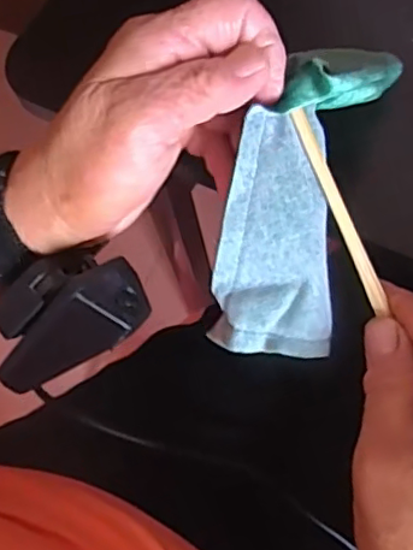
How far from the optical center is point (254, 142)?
0.873ft

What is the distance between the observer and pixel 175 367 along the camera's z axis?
54.3cm

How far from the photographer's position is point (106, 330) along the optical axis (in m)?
0.259

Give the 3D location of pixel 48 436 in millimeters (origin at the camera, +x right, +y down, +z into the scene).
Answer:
(-115, 118, 523)

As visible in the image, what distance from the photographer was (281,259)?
270mm

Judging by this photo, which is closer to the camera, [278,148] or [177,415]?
[278,148]

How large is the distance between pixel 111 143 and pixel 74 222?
0.038 meters

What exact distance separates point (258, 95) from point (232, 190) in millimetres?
38

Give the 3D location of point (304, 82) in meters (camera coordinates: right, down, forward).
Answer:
(0.038, -0.076, 0.263)

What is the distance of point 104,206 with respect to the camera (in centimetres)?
25.4

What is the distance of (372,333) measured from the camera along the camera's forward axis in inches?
10.79

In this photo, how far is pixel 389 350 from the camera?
0.269 m

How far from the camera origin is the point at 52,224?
0.861 feet

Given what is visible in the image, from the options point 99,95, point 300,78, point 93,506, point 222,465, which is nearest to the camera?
point 99,95

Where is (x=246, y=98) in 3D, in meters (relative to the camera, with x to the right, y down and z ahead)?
(0.015, -0.067, 0.255)

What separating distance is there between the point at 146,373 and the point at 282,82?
1.078 ft

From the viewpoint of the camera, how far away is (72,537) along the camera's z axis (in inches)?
12.58

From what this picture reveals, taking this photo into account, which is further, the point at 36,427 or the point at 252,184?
the point at 36,427

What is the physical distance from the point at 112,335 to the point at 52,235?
4.5 cm

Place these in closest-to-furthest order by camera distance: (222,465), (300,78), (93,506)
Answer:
(300,78)
(93,506)
(222,465)

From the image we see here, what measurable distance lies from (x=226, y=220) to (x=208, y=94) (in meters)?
0.052

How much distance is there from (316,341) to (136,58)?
13.1cm

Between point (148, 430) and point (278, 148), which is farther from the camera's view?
point (148, 430)
